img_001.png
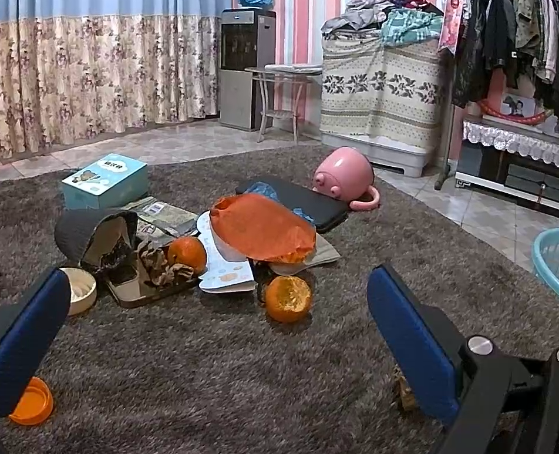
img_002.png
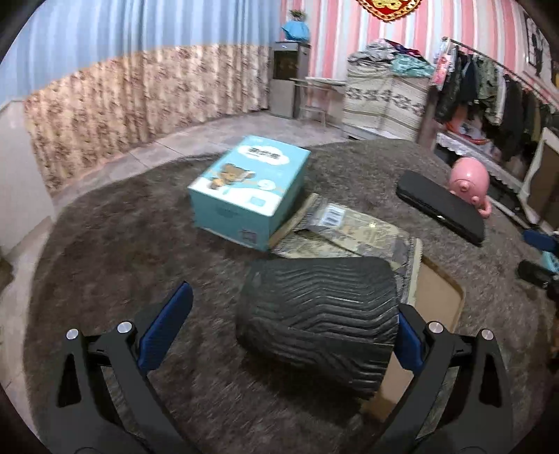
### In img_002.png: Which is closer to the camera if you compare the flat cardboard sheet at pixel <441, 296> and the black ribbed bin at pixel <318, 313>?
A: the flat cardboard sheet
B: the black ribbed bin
B

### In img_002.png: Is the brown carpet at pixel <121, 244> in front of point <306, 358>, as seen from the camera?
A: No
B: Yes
A

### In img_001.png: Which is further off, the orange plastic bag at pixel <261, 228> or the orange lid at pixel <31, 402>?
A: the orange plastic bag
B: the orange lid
A

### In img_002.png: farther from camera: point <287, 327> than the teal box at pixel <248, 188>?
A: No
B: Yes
A

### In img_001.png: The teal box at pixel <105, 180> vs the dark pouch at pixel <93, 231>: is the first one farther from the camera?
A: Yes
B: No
A

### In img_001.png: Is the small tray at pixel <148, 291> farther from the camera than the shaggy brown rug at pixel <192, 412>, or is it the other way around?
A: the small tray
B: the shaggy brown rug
A

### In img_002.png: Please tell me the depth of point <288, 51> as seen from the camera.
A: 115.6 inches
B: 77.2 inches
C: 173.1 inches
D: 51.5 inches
B

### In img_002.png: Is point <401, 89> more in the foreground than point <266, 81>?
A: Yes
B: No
A

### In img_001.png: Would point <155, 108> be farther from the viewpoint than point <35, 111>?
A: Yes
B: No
A

